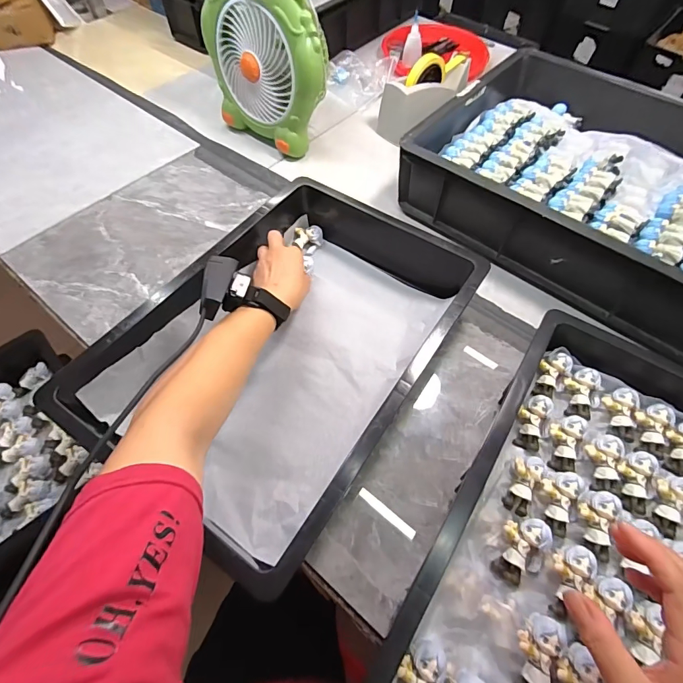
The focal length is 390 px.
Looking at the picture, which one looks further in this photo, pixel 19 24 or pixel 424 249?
pixel 19 24

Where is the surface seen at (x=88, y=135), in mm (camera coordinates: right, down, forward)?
(-473, -385, 737)

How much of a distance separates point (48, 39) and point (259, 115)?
0.689 m

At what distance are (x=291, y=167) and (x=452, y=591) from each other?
68.3cm

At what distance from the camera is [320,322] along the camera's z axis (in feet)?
1.763

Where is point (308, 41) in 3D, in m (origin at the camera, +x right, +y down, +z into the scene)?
(-0.048, -0.441, 0.579)

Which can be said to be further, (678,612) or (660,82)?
(660,82)

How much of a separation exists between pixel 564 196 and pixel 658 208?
0.436 feet

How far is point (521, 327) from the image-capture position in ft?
1.796

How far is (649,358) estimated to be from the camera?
0.427m

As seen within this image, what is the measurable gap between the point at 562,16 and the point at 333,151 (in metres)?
1.497

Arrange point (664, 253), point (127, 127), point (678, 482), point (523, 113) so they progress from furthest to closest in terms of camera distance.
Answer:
point (127, 127), point (523, 113), point (664, 253), point (678, 482)

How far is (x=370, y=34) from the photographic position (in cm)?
94.5

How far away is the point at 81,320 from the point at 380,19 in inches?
37.97

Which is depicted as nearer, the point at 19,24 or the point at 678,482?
the point at 678,482

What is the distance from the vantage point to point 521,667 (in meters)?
0.322

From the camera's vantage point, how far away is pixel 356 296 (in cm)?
56.2

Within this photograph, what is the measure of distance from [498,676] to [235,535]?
0.252m

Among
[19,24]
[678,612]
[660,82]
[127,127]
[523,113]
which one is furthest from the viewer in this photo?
[660,82]

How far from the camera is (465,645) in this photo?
335 mm

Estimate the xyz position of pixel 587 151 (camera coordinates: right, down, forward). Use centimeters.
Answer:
(40.5, -31.3, 64.8)

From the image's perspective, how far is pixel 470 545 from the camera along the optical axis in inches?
14.75

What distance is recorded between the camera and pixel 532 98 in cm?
73.0
